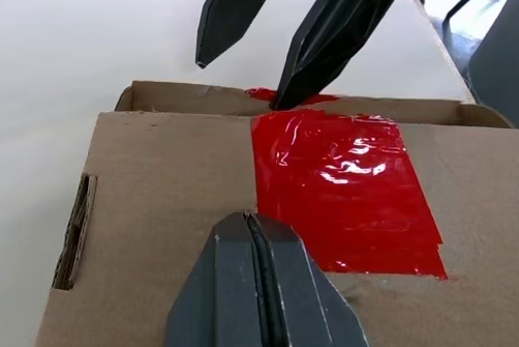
- Quick check: the red tape @ (336, 175) wider than 20 mm? Write 1 for yes and 0 for no.
= 1
- the depth at the red tape @ (336, 175) in mm? A rough figure will do. Digits only.
= 116
